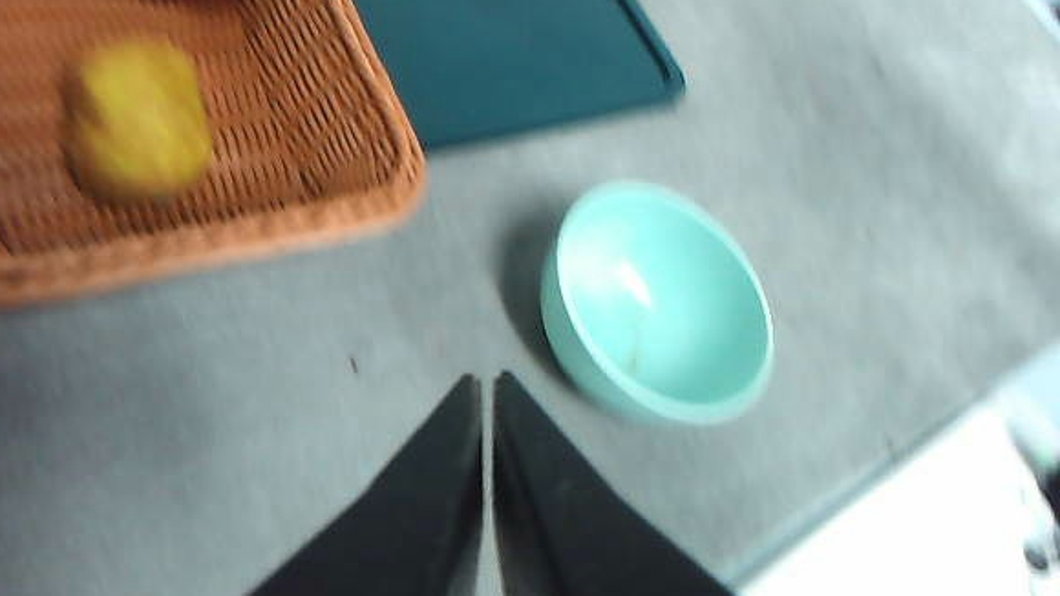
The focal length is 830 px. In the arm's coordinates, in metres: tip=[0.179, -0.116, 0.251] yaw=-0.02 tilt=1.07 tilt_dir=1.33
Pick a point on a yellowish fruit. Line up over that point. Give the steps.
Yellowish fruit: at (139, 116)
Going straight down, the gripper lands: below the image
Error right in the image: about -0.081 m
Error up in the image: about 0.170 m
Image right, in the arm's axes = (cos(yaw), sin(yaw)) = (cos(-0.02), sin(-0.02)) = (1.000, -0.020)
Image up, in the arm's axes = (-sin(yaw), cos(yaw)) = (0.020, 1.000)
Move = error right * image right + error up * image up = -0.081 * (1.000, -0.020) + 0.170 * (0.020, 1.000) = (-0.078, 0.172) m
Target = tip + move = (0.179, -0.116) + (-0.078, 0.172) = (0.101, 0.056) m
Distance to move = sqrt((-0.078)^2 + 0.172^2) = 0.189 m
Lined up already (within 0.02 m)? 0.189 >= 0.02, so no
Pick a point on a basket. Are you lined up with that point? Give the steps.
Basket: at (329, 170)
Going straight down, the gripper lands: below the image
Error right in the image: about -0.002 m
Error up in the image: about 0.196 m
Image right, in the arm's axes = (cos(yaw), sin(yaw)) = (cos(-0.02), sin(-0.02)) = (1.000, -0.020)
Image up, in the arm's axes = (-sin(yaw), cos(yaw)) = (0.020, 1.000)
Move = error right * image right + error up * image up = -0.002 * (1.000, -0.020) + 0.196 * (0.020, 1.000) = (0.002, 0.196) m
Target = tip + move = (0.179, -0.116) + (0.002, 0.196) = (0.181, 0.080) m
Distance to move = sqrt(0.002^2 + 0.196^2) = 0.196 m
Lined up (within 0.02 m)? 0.196 >= 0.02, so no
